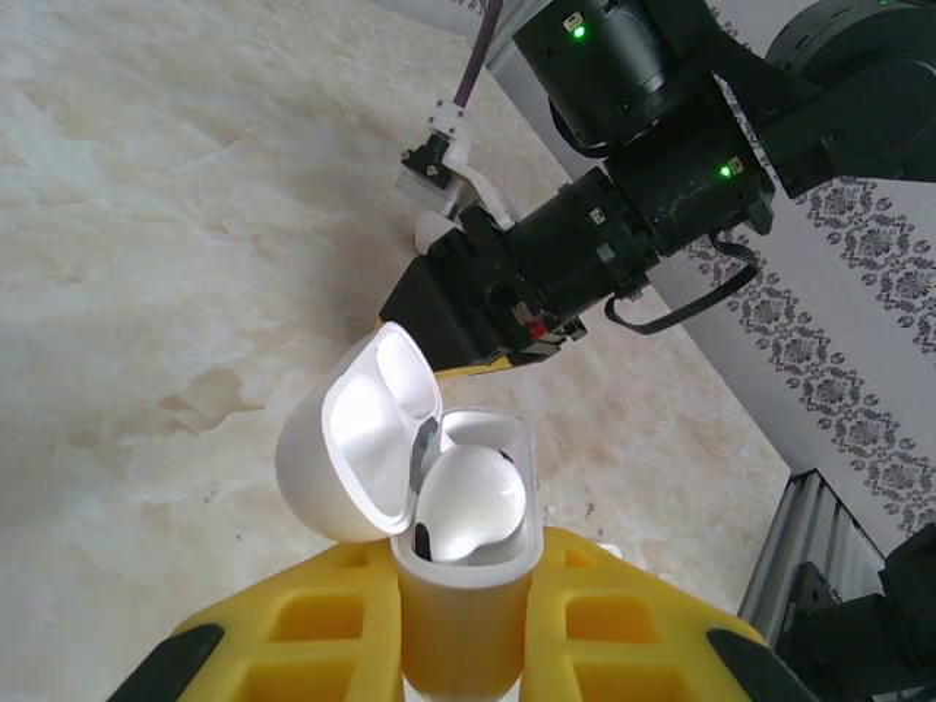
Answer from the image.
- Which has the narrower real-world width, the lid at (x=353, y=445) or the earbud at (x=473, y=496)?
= earbud
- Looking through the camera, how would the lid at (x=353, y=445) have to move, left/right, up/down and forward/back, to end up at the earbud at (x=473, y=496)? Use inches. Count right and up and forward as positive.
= (+0.7, -0.3, -0.1)
